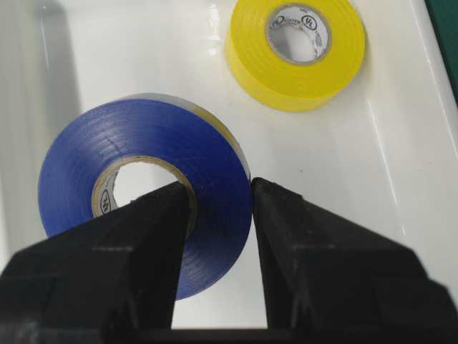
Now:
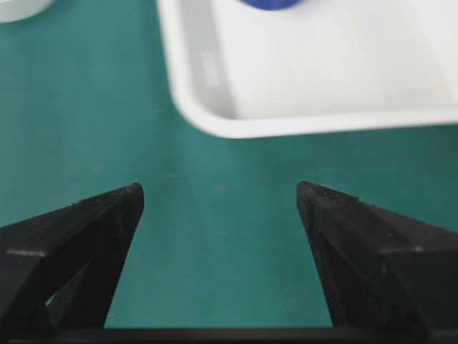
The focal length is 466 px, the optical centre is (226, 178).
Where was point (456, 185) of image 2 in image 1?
out of view
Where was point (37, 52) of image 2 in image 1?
out of view
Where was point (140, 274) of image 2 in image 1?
out of view
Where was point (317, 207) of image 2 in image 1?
on the gripper
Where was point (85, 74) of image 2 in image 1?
out of view
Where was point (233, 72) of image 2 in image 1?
out of view
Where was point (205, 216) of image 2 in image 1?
out of view
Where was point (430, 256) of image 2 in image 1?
on the gripper
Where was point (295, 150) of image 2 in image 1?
out of view
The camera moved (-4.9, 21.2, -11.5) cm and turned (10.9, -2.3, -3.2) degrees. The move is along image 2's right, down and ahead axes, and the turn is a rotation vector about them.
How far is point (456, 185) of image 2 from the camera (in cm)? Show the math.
Match in image 1: out of view, so can't triangulate
Depth by eye ≈ 29.9 cm
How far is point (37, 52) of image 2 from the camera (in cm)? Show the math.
Match in image 1: out of view, so can't triangulate
Depth by eye ≈ 30.2 cm
